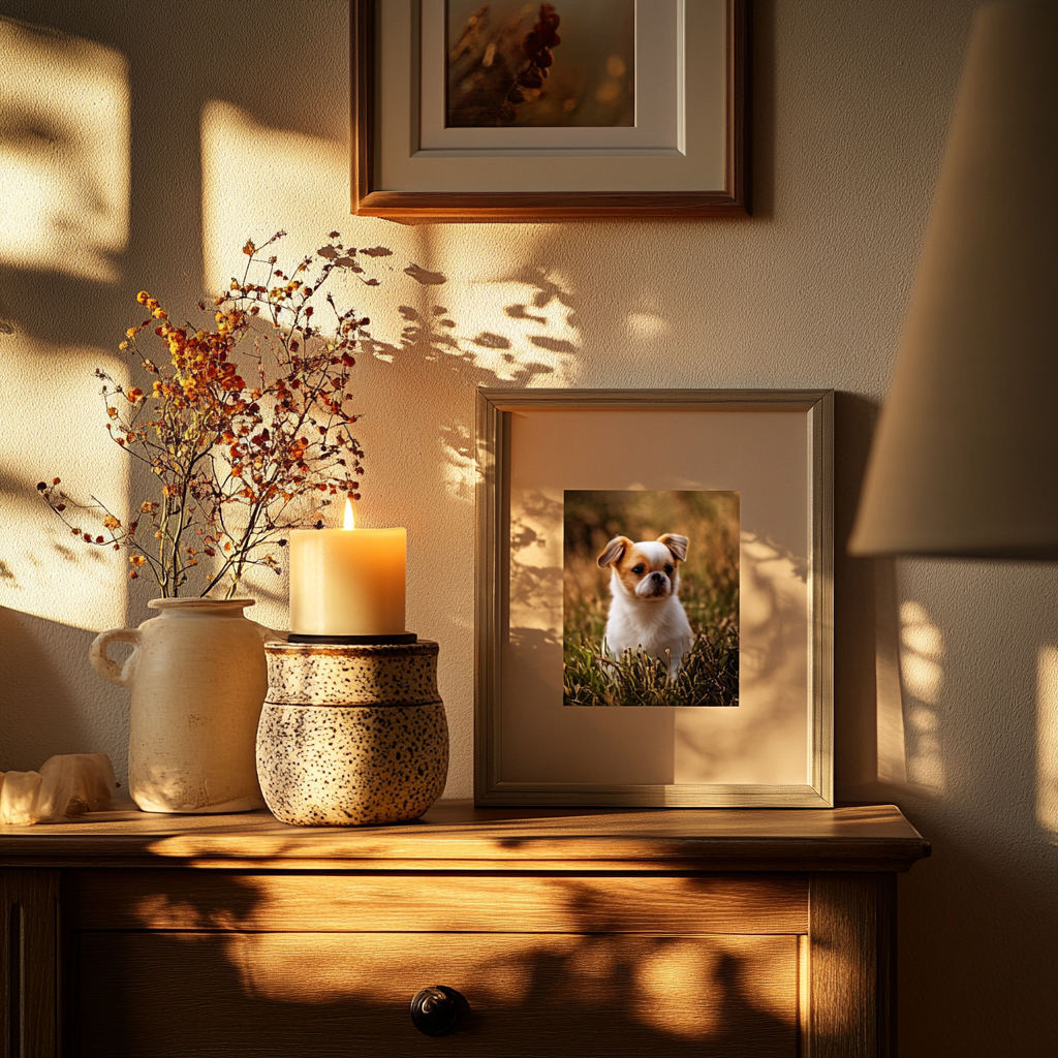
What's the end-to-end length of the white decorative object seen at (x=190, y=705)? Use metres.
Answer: ~0.140 metres
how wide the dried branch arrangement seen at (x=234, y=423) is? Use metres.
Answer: ~0.203 metres
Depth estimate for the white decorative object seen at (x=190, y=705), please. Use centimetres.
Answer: ~101.1 centimetres
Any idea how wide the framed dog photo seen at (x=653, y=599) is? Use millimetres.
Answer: ~250 millimetres
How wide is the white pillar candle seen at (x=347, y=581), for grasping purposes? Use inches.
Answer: ~2.9 inches
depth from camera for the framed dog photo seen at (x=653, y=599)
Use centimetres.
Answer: ~109.7 centimetres
